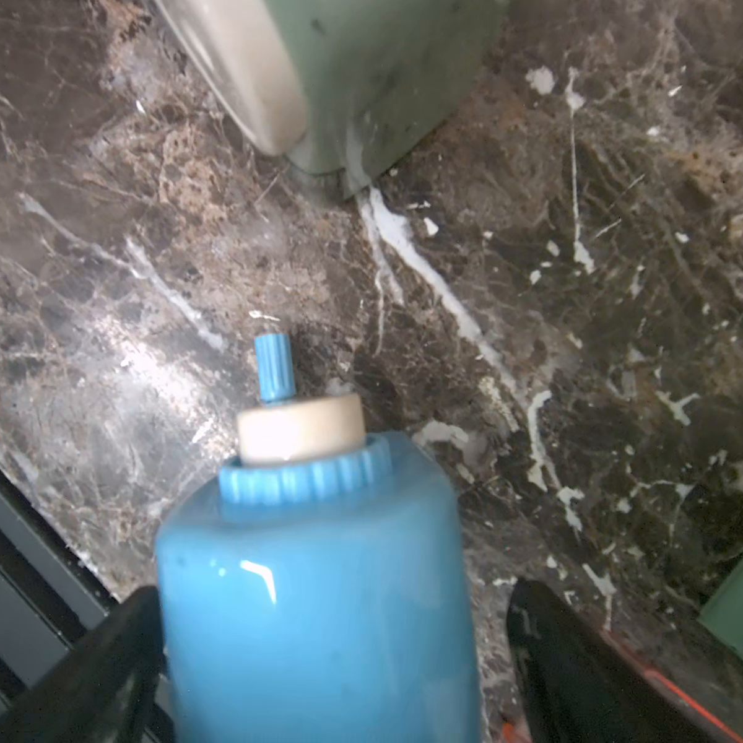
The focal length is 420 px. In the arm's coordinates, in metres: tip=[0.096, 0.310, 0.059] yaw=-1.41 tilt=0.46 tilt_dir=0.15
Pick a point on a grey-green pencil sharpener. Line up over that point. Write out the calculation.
Grey-green pencil sharpener: at (335, 78)
Going straight down, the gripper lands at: (341, 525)
Offset right in the picture ≈ -0.002 m
Offset up in the picture ≈ 0.099 m
Picture right, in the arm's axes = (cos(yaw), sin(yaw)) = (cos(-1.41), sin(-1.41)) = (0.160, -0.987)
Picture up, in the arm's axes = (-sin(yaw), cos(yaw)) = (0.987, 0.160)
Move = offset right · picture right + offset up · picture up = -0.002 · (0.160, -0.987) + 0.099 · (0.987, 0.160) = (0.097, 0.018) m
New position = tip + move = (0.096, 0.310) + (0.097, 0.018) = (0.193, 0.328) m
Length of the move = √(0.097² + 0.018²) = 0.099 m
Lined up before moving (within 0.02 m)? 0.099 ≥ 0.02, so no
